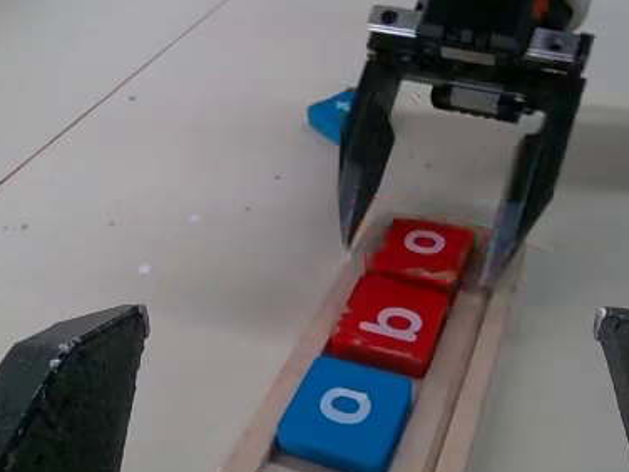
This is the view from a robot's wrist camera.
Prompt: Depth of the wooden tray located at (x=455, y=429) from the viewer? I need it in cm. Number only.
Response: 18.5

Prompt: The spot at pixel (x=228, y=365) — depth? I need it in cm. Number only.
Response: 21.5

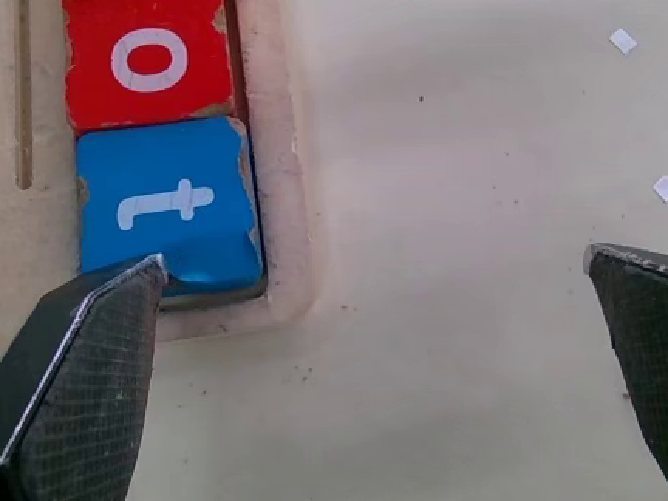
Prompt: Depth of the spot at pixel (x=283, y=228) from the viewer? I need it in cm. Number only.
Response: 11.7

Prompt: The spot at pixel (x=245, y=490) — depth? I need it in cm. Number only.
Response: 11.1

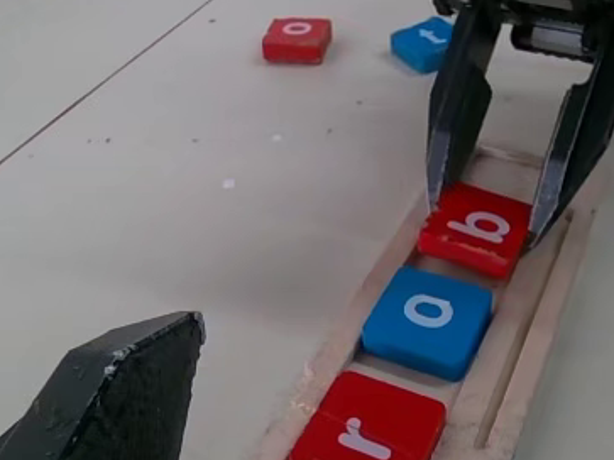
Prompt: Depth of the wooden tray located at (x=526, y=401) from the viewer? I need it in cm. Number only.
Response: 17.4

Prompt: The blue block located at (x=425, y=43) — depth? I need it in cm. Number only.
Response: 33.3

